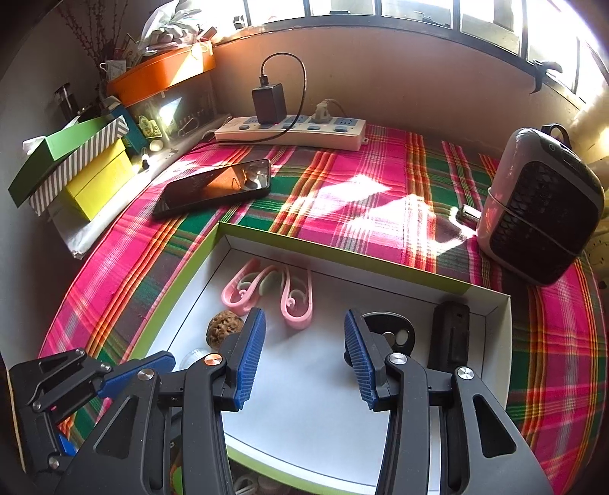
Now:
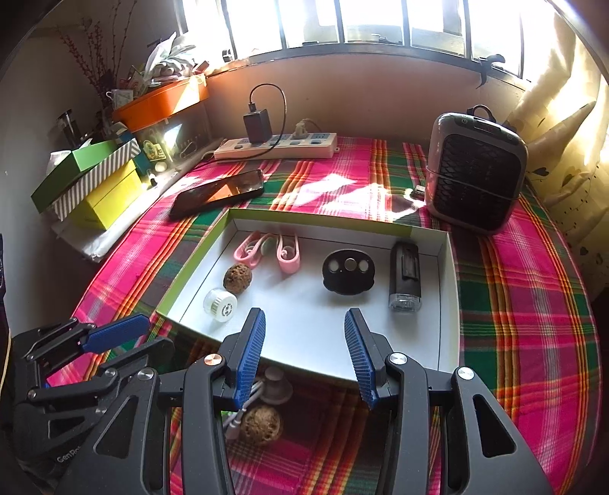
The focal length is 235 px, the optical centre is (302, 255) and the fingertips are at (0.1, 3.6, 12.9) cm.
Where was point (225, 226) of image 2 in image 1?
[215, 244]
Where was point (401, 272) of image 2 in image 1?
[449, 350]
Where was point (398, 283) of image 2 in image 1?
[442, 361]
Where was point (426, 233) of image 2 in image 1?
[484, 294]
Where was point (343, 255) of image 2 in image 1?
[377, 322]
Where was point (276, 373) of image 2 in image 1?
[271, 484]
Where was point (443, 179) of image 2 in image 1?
[510, 216]
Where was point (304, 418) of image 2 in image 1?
out of view
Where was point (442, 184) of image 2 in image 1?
[508, 221]
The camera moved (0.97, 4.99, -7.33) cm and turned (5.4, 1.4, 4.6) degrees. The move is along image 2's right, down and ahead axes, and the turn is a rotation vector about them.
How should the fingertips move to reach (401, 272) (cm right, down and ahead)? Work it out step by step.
Match in image 1: (449, 350)
Lens distortion: too large to triangulate
Depth ~ 18.8 cm
Right of the camera ~ 8.4 cm
Down from the camera ~ 1.4 cm
Offset = (right, down, depth) - fingertips = (8.4, 1.4, 18.8) - (0.1, 3.6, 12.9) = (8.3, -2.2, 5.9) cm
Between the fingers? no
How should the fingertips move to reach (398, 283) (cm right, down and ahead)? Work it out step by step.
Match in image 1: (442, 361)
Lens distortion: too large to triangulate
Depth ~ 18.3 cm
Right of the camera ~ 7.9 cm
Down from the camera ~ 2.3 cm
Offset = (right, down, depth) - fingertips = (7.9, 2.3, 18.3) - (0.1, 3.6, 12.9) = (7.8, -1.3, 5.4) cm
Between the fingers? no
